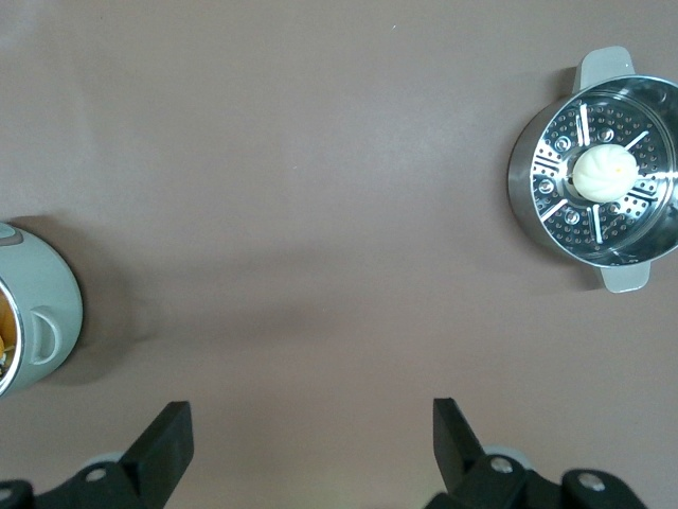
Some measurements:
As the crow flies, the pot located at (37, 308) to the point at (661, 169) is 85 cm.
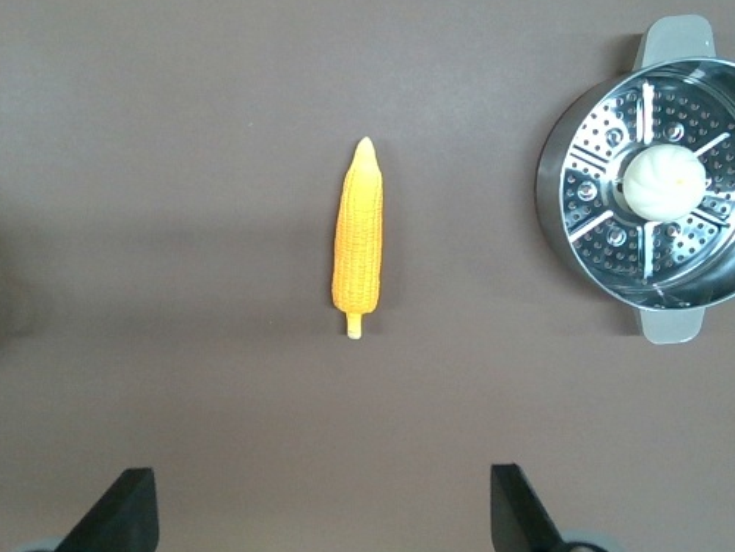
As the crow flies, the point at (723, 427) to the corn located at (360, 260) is 48 cm.
